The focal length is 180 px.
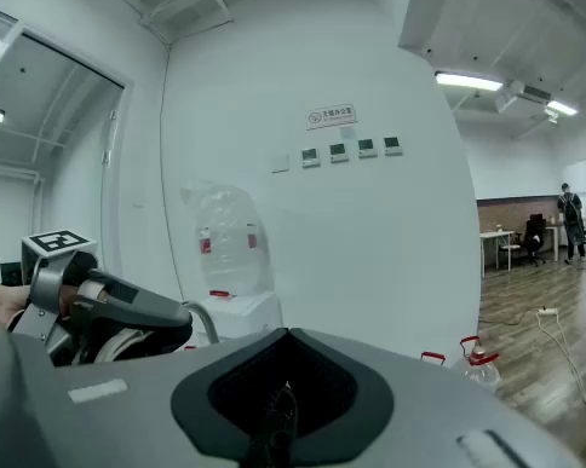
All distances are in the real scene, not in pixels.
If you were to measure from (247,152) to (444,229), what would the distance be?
0.973m

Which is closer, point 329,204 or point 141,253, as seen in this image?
point 329,204

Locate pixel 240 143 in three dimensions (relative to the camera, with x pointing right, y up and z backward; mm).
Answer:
(-267, 462, -862)

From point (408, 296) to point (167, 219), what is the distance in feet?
4.318

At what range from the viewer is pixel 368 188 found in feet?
2.394

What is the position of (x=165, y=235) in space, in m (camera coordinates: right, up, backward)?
(-0.739, -0.002, -0.938)

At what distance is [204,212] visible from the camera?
618 mm

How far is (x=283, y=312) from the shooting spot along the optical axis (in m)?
0.819

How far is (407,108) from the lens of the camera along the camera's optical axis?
0.677 meters

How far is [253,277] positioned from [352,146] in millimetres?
697

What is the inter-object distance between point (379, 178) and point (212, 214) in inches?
26.75

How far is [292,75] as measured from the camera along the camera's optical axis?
798 mm

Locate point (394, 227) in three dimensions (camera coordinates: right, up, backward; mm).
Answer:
(422, 28, -707)

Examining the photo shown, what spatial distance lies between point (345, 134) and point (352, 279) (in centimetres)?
64.2

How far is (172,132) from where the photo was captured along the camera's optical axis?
0.973 metres

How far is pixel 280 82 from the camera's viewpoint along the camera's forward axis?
81.3 cm

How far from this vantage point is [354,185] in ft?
2.441

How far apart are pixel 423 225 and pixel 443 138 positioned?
0.428m

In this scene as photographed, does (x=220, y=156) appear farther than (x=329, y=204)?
Yes

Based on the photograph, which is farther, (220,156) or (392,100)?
(220,156)

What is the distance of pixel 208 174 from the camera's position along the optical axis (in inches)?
35.62
